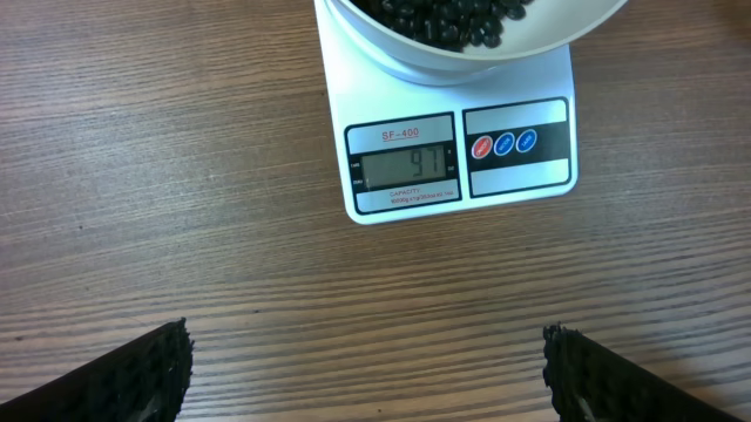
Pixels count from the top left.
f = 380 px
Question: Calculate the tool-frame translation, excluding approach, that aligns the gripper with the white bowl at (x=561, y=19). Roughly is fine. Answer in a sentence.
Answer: Move 9 centimetres to the right and 8 centimetres up.

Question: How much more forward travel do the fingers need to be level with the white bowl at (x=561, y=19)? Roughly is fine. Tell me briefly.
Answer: Still 14 centimetres.

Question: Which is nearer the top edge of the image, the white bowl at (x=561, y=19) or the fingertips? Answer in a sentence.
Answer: The white bowl at (x=561, y=19) is nearer the top of the image than the fingertips.

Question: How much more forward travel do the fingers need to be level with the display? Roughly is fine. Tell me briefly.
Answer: Still 16 centimetres.

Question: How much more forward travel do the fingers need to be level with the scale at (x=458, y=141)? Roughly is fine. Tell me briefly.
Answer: Still 16 centimetres.

